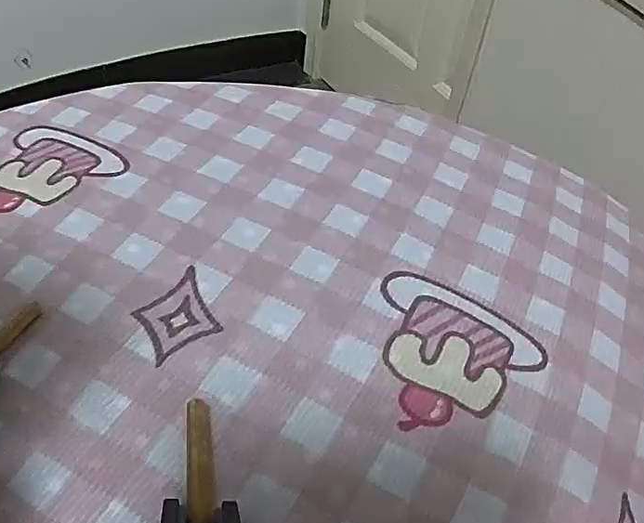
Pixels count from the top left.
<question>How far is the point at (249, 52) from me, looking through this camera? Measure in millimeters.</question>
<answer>1561 millimeters or so.</answer>
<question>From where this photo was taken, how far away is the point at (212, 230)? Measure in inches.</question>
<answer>Looks like 7.0 inches.</answer>
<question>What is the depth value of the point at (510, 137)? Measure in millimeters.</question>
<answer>The camera is 455 millimeters from the point at (510, 137).</answer>
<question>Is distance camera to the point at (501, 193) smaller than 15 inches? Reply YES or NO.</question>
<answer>YES.</answer>
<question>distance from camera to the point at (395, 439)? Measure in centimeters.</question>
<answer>13.8 centimeters.</answer>
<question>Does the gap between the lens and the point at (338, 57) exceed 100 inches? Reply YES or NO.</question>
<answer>NO.</answer>
